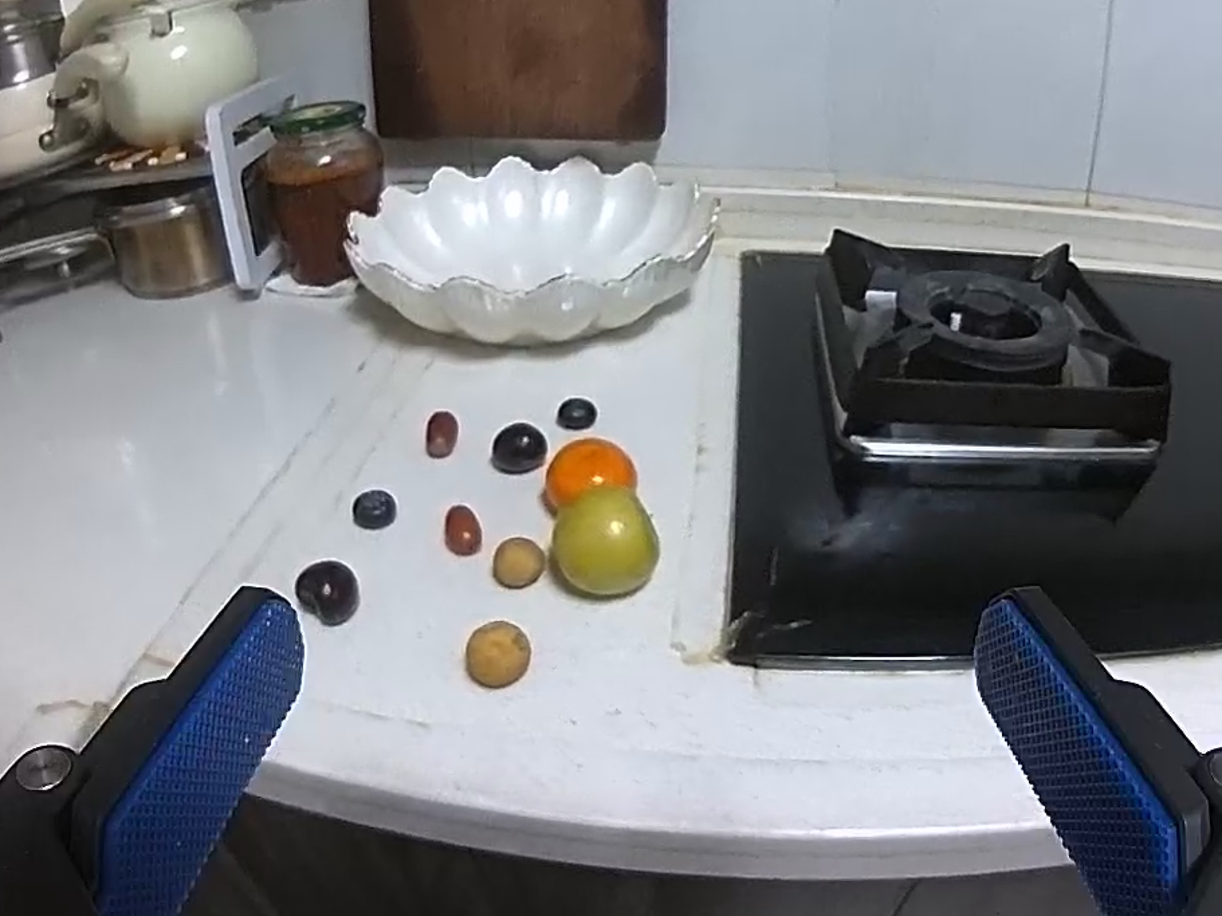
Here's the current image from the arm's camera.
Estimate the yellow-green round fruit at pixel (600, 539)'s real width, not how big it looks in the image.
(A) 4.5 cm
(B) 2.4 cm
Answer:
A
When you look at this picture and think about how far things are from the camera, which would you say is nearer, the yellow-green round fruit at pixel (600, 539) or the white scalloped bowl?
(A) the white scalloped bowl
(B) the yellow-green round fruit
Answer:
B
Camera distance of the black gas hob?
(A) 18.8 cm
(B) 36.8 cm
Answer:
B
